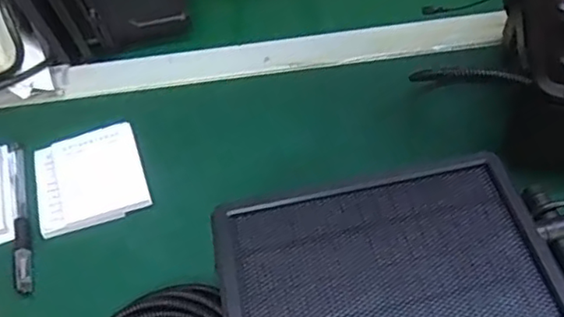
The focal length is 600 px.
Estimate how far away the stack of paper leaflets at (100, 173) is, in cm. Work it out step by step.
Endpoints: (36, 195), (142, 164)
Real size ≈ 9.2 cm
Size in pixels = √((142 - 36)² + (195 - 164)²) = 110 px
Distance = focal length × real size / size in pixels = 600 × 9.2 / 110 = 50.2 cm
